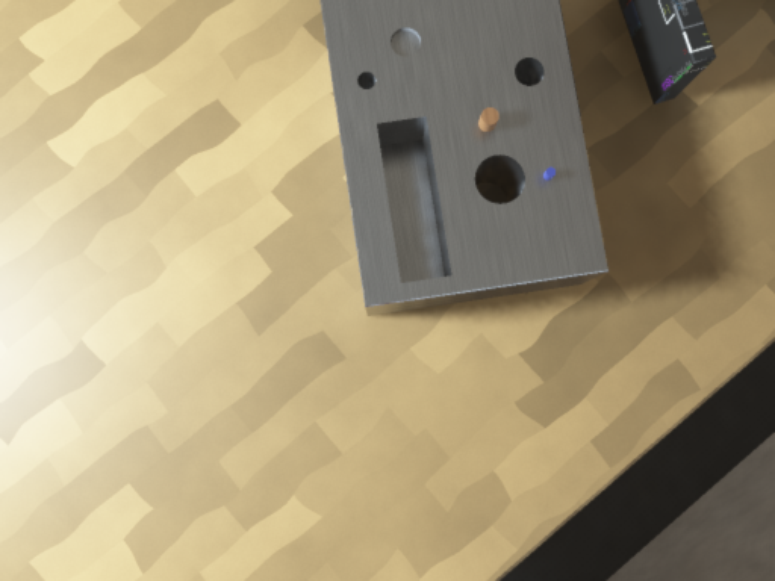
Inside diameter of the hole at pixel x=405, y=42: 14 mm
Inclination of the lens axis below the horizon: 84°
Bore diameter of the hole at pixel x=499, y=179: 22 mm
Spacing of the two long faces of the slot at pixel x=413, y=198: 22 mm
